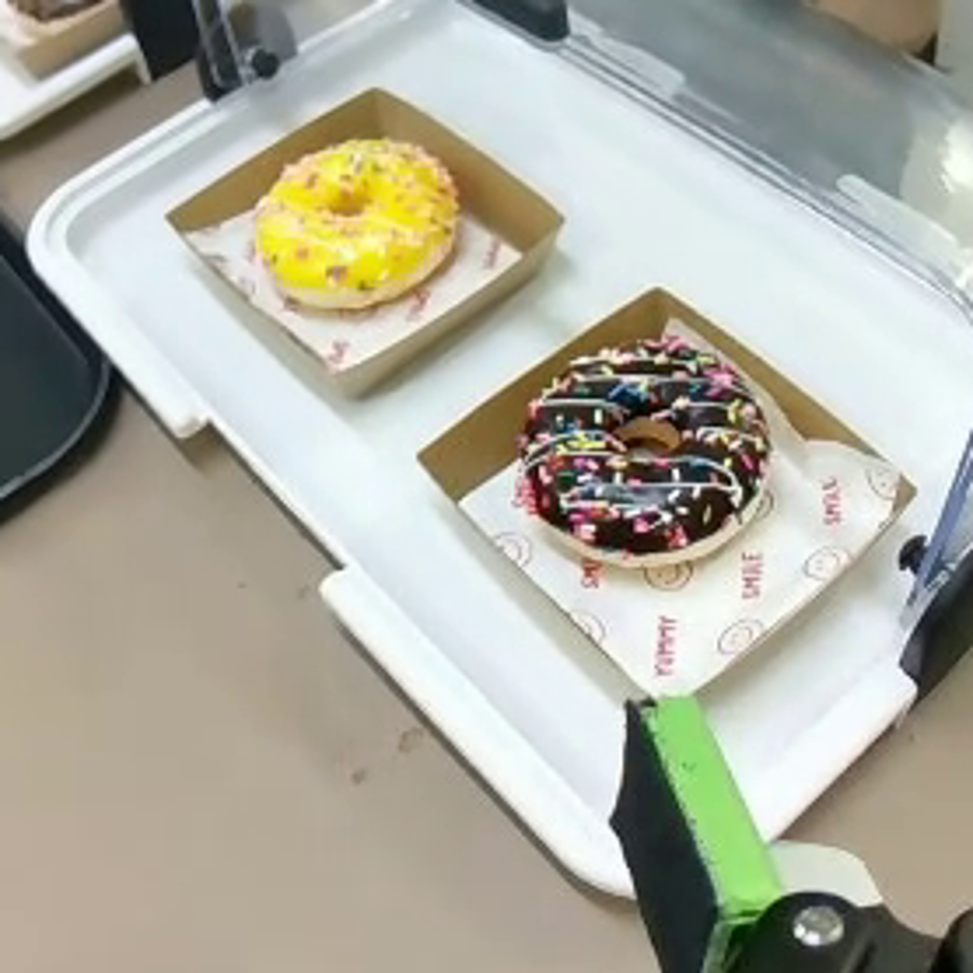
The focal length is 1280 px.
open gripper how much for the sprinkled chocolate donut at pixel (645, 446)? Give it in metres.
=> Around 0.090 m across.
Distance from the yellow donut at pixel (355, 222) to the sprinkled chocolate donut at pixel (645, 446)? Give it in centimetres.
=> roughly 16.4 cm
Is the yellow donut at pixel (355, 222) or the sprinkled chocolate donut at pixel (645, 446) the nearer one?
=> The sprinkled chocolate donut sits closer.
